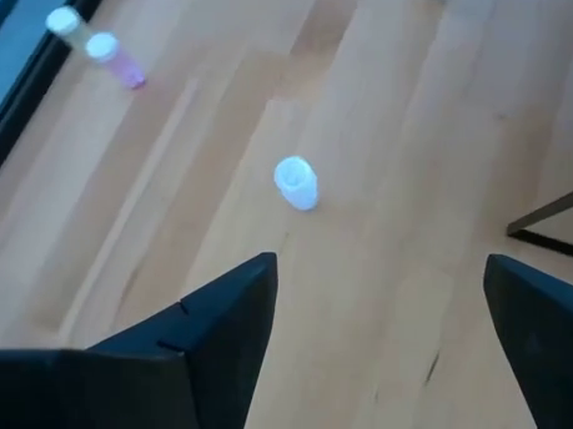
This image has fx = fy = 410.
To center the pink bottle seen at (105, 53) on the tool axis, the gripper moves 23.7 cm left and 6.5 cm up.
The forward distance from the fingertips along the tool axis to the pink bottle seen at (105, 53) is 31.1 cm.
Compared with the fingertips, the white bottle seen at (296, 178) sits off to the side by 5.1 cm left.
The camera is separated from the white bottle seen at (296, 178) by 34.6 cm.
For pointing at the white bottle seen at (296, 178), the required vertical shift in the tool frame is down.
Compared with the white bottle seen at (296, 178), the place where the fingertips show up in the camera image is lower.
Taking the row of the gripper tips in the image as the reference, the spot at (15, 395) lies below it.
